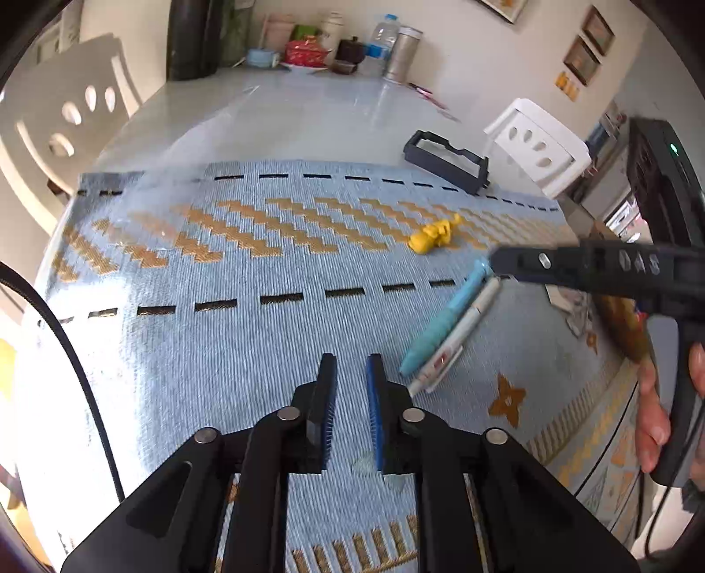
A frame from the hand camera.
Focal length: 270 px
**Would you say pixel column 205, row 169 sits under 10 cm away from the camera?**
no

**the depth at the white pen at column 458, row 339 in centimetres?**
17.1 cm

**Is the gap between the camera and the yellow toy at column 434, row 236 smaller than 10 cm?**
no

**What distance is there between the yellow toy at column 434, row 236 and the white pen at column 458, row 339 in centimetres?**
8.5 cm

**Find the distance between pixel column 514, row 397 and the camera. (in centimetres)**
16.3 cm

